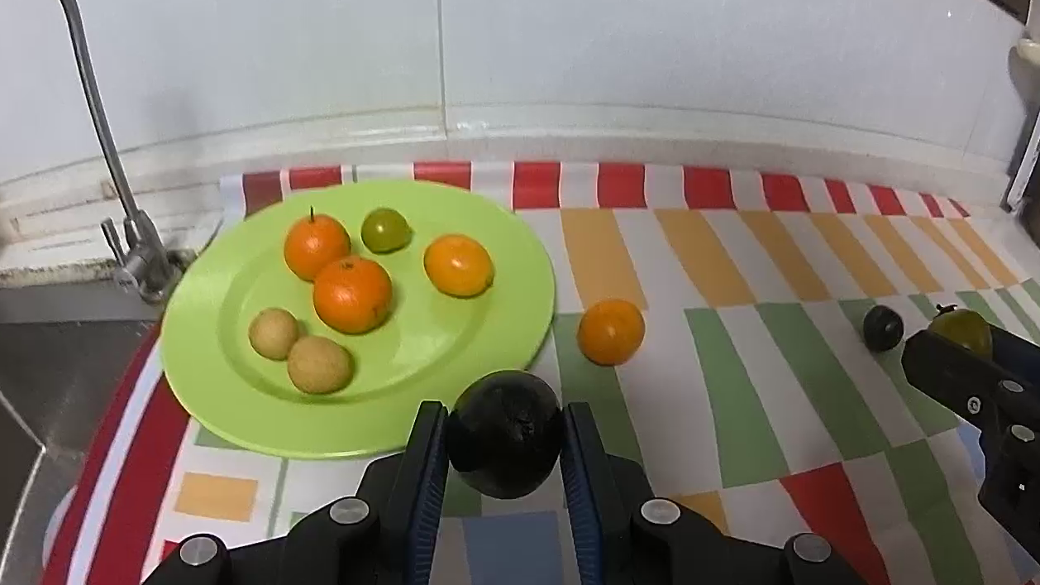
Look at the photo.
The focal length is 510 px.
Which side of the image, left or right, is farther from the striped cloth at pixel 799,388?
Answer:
Left.
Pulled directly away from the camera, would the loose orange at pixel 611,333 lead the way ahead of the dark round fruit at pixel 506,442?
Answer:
Yes.
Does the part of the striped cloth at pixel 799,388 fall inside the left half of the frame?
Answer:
No.
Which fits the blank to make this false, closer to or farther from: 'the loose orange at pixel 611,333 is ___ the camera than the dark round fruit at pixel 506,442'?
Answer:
Closer to.
